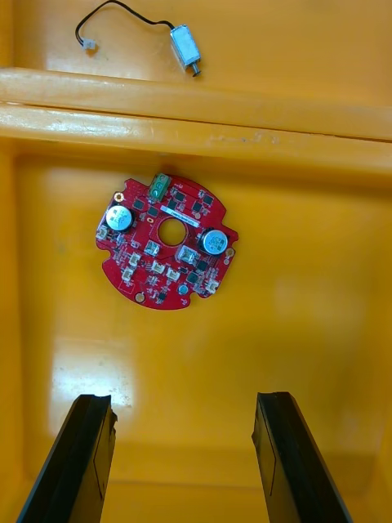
The circuit board @ (138, 260) is at a depth of 8 in.
